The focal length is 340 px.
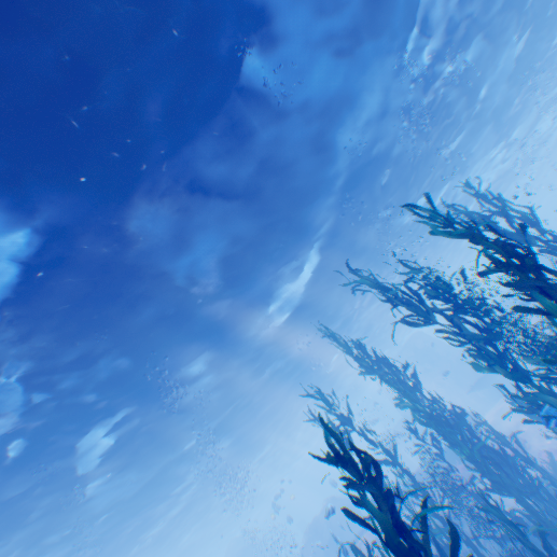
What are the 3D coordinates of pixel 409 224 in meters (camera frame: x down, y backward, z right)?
(-3.62, -23.15, 8.59)

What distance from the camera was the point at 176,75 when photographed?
7.00m

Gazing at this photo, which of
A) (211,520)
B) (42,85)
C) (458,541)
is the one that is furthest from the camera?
(211,520)

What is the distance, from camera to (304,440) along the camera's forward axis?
163 feet

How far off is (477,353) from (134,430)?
14105mm

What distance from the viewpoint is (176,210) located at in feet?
30.3

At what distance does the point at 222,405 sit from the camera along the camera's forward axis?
67.8ft

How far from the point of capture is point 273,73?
862cm

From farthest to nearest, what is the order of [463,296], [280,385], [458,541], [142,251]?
[280,385], [142,251], [463,296], [458,541]

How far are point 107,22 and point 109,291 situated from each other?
640 cm

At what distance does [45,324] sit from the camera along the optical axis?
8686 mm

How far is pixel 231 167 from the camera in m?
9.63

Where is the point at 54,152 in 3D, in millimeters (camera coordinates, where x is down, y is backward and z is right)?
(-2464, -6330, -4373)

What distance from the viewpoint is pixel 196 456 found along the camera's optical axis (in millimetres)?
23162

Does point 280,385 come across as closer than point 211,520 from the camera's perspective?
Yes

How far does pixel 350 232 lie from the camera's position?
1771 centimetres

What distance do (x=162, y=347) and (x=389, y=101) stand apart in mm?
12561

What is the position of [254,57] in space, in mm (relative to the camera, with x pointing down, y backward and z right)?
(-5314, -7977, -581)

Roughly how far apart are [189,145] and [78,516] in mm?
18801

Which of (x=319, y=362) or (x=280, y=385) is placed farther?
(x=319, y=362)

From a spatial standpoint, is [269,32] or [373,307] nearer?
[269,32]

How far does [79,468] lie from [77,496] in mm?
2547

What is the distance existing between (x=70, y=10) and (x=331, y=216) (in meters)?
11.7
